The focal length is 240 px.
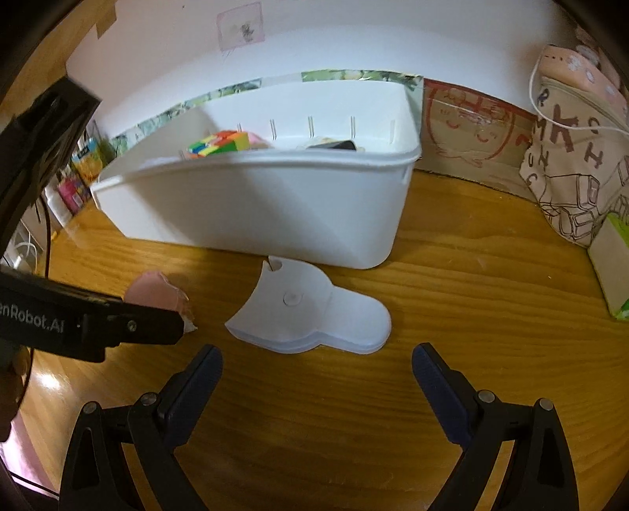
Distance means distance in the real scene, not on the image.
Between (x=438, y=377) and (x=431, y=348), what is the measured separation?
0.020m

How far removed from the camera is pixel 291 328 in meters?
0.120

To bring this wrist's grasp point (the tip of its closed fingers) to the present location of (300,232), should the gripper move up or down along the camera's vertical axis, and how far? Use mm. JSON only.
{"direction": "up", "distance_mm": 63}

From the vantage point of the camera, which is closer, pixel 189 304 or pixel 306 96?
pixel 189 304

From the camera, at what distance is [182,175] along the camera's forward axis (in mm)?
119

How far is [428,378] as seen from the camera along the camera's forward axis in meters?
0.089

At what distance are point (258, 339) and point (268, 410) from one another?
3.9 centimetres

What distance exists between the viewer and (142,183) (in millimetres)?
131

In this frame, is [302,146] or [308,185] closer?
[308,185]

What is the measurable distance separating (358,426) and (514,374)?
10.1 centimetres

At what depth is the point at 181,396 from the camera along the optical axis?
6.8 centimetres

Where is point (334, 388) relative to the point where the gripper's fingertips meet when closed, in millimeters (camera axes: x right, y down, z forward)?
(7, 21, -11)

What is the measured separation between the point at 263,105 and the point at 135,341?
13.32 inches

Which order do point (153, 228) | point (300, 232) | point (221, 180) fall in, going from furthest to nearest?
point (153, 228) > point (300, 232) > point (221, 180)

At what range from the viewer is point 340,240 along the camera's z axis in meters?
0.138

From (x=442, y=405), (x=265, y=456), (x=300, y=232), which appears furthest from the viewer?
(x=300, y=232)

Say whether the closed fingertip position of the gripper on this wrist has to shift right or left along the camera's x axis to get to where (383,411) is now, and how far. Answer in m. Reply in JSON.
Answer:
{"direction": "right", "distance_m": 0.032}

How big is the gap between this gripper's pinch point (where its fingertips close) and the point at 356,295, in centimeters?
3.3

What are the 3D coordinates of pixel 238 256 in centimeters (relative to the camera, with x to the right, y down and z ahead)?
(-6.2, -1.7, 18.1)

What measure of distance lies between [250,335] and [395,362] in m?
0.079

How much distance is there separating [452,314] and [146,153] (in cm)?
37.0

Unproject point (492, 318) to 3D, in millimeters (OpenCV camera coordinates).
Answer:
(115, 27, 129)

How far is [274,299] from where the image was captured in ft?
0.430

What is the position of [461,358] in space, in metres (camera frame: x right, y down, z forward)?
(0.082, 0.047, 0.117)

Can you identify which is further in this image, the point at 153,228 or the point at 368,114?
the point at 368,114

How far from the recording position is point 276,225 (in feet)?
0.460

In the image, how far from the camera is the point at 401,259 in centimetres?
16.4
